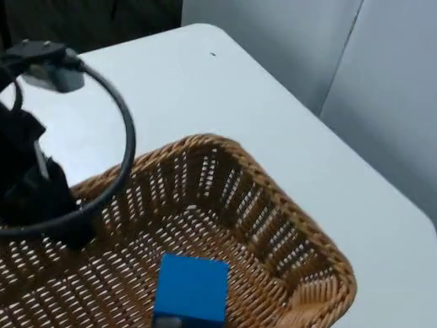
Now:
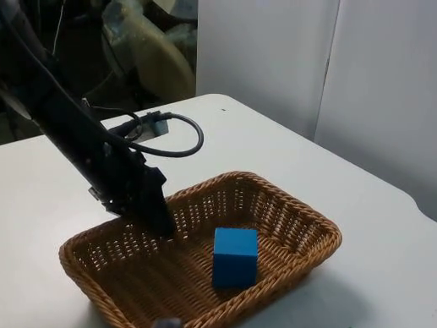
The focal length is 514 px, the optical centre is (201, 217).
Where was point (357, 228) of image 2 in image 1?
[362, 274]
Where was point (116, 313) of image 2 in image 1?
out of view
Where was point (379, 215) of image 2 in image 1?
[390, 252]
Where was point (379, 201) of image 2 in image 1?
[393, 229]
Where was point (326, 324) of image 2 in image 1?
out of view
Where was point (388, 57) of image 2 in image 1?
out of view
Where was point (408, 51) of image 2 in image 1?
out of view
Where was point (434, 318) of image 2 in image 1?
out of view
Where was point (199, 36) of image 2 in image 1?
out of view
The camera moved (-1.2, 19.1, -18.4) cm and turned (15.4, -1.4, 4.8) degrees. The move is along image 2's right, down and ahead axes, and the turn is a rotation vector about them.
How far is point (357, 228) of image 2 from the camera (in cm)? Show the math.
Same point in image 1: (362, 274)
Lens distortion: small
Without the rotation = (362, 274) rotated by (-15.4, 1.4, -4.8) degrees = (398, 407)
Disparity in y = 407 - 228 = 179 px
Pixels from centre = 407 - 217 = 190 px
Depth = (focal length * move down - pixels from centre * move ahead) / disparity = (514 * 19.1 - 190 * (-18.4)) / 179 = (9817.4 - (-3496)) / 179 = 13313.4 / 179 = 74.4 cm
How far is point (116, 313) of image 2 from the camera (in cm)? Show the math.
Same point in image 1: out of view, so can't triangulate
Depth by eye ~ 49.8 cm
